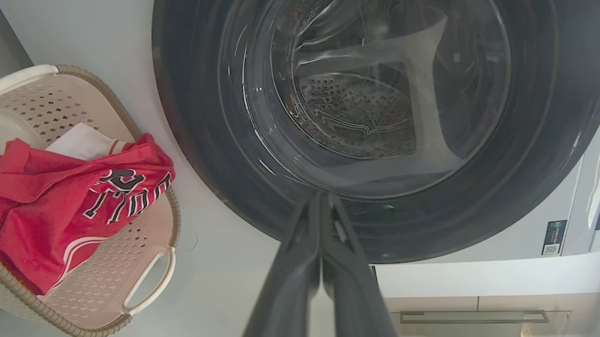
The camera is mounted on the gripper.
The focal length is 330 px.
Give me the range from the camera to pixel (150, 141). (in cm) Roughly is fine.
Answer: 35
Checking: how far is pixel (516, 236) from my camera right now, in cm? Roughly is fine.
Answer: 37
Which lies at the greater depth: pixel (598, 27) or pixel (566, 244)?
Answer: pixel (566, 244)
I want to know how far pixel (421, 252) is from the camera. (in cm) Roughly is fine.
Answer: 36
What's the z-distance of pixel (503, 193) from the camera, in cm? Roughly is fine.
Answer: 33
